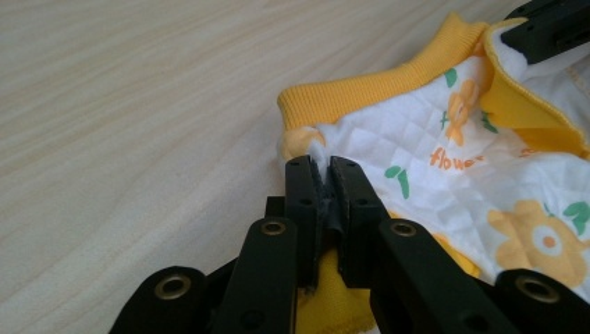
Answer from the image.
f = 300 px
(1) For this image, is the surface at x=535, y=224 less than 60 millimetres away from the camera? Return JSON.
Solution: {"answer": false}
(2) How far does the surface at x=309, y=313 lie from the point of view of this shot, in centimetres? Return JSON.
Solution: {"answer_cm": 8.0}
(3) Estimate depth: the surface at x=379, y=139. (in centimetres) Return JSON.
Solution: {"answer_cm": 12.3}
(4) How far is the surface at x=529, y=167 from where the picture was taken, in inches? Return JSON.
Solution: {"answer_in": 4.9}
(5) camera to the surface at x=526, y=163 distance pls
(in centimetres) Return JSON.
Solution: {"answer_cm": 12.7}
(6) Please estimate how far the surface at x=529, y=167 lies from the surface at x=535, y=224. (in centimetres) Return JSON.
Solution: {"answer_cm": 2.7}
